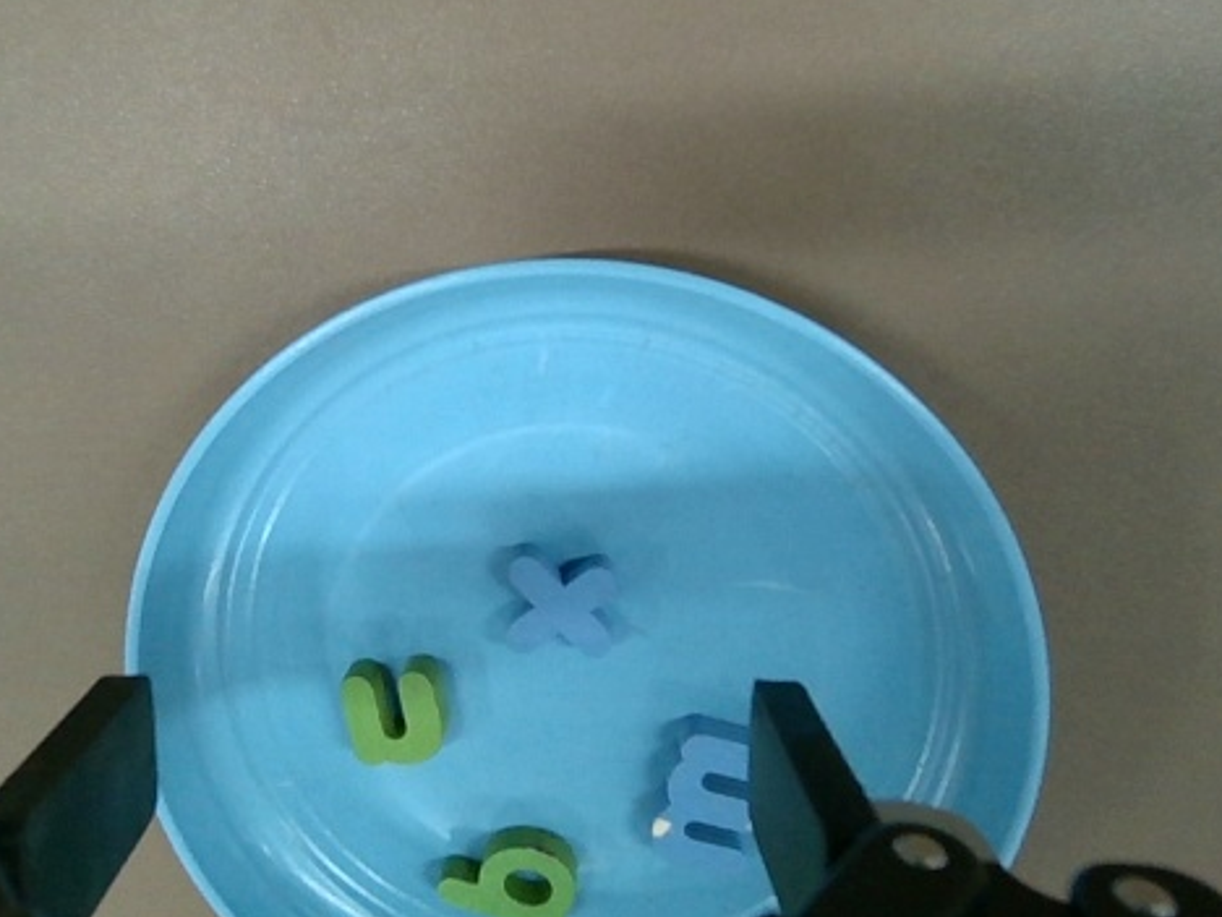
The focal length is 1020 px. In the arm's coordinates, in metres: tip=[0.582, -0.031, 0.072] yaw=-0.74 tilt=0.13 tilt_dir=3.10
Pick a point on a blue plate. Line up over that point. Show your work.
Blue plate: pixel (795, 523)
Spot straight below the gripper: (501, 564)
Error right in the image ≈ 0.066 m
Error up in the image ≈ 0.012 m
Image right, in the arm's axes = (cos(yaw), sin(yaw)) = (cos(-0.74), sin(-0.74)) = (0.738, -0.674)
Image up, in the arm's axes = (-sin(yaw), cos(yaw)) = (0.674, 0.738)
Move = error right × image right + error up × image up = 0.066 × (0.738, -0.674) + 0.012 × (0.674, 0.738) = (0.057, -0.036) m
Target = tip + move = (0.582, -0.031) + (0.057, -0.036) = (0.639, -0.067) m
Distance to move = √(0.057² + (-0.036)²) = 0.067 m
Lined up before the move (within 0.02 m)? 0.067 ≥ 0.02, so no
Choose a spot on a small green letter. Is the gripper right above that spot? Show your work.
Small green letter: pixel (520, 884)
Spot straight below the gripper: (501, 564)
Error right in the image ≈ 0.003 m
Error up in the image ≈ -0.084 m
Image right, in the arm's axes = (cos(yaw), sin(yaw)) = (cos(-0.74), sin(-0.74)) = (0.738, -0.674)
Image up, in the arm's axes = (-sin(yaw), cos(yaw)) = (0.674, 0.738)
Move = error right × image right + error up × image up = 0.003 × (0.738, -0.674) + (-0.084) × (0.674, 0.738) = (-0.054, -0.064) m
Target = tip + move = (0.582, -0.031) + (-0.054, -0.064) = (0.528, -0.095) m
Distance to move = √((-0.054)² + (-0.064)²) = 0.084 m
Lined up (within 0.02 m)? 0.084 ≥ 0.02, so no
